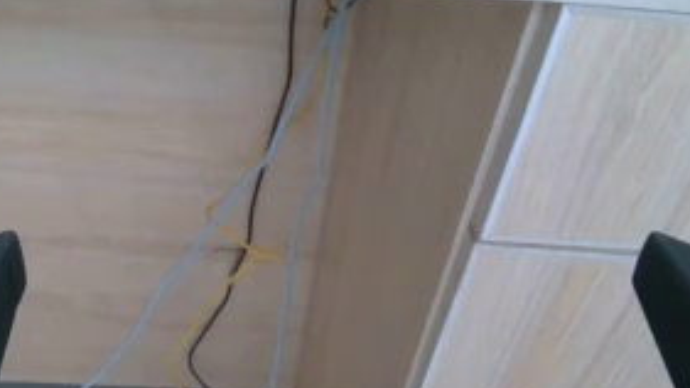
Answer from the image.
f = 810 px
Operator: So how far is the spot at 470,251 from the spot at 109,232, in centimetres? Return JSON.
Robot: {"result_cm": 76.3}
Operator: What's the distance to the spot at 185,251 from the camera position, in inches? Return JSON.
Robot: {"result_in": 42.9}
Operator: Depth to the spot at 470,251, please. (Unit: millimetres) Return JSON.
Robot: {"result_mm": 395}
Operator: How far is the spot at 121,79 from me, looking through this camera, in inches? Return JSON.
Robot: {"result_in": 36.1}
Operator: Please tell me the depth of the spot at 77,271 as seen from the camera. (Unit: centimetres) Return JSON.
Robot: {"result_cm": 110.9}
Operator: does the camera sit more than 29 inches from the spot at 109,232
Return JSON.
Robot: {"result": true}
